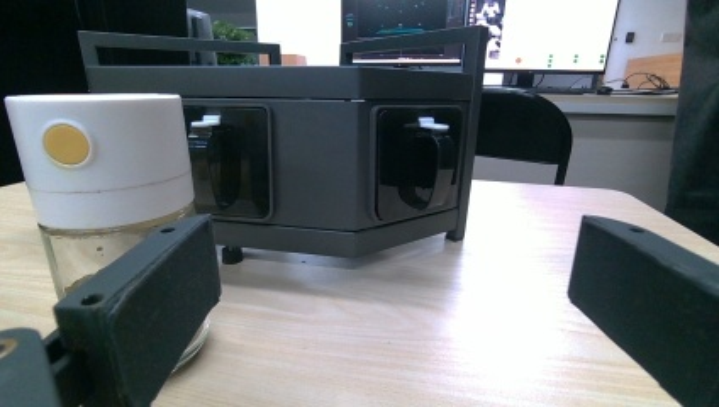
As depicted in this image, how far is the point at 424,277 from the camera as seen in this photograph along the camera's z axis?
0.256m

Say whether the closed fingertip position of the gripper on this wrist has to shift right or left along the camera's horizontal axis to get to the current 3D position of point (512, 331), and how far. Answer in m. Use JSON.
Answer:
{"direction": "right", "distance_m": 0.074}

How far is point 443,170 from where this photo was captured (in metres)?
0.231

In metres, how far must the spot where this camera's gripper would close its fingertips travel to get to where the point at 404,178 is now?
0.138

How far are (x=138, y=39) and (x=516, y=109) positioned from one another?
77.4cm

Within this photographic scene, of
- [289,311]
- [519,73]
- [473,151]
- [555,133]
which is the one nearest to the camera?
[289,311]

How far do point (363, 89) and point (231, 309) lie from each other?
15.0cm

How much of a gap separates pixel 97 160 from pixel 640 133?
5.742 ft

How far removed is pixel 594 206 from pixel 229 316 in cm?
44.1

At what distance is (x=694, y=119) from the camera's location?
3.604 feet

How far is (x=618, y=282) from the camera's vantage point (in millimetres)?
81

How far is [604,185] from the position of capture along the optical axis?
4.925 feet

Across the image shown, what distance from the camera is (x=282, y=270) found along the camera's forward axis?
26.2 cm

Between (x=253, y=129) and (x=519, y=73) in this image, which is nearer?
(x=253, y=129)

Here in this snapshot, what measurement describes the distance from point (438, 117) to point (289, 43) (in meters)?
3.761

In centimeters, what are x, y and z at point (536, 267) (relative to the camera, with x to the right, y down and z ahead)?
(13.3, 4.8, 27.6)

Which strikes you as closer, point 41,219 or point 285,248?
point 41,219

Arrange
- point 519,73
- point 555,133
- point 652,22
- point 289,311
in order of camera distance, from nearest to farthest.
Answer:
point 289,311
point 555,133
point 519,73
point 652,22

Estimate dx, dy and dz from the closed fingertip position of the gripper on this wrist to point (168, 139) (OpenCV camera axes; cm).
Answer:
(-8.0, -3.0, 2.6)

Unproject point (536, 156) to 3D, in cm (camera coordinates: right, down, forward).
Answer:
(43.0, -11.3, 89.1)

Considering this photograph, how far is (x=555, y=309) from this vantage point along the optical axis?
0.219 meters

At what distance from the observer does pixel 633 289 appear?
77mm

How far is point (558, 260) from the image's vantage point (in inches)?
11.33

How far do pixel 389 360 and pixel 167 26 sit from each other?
67.38 inches

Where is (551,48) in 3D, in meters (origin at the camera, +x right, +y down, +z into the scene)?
(0.865, -0.697, 1.645)

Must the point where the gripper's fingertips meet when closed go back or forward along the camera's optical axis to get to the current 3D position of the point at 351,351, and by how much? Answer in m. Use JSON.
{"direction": "forward", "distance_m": 0.066}

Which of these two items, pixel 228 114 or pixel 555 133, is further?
pixel 555 133
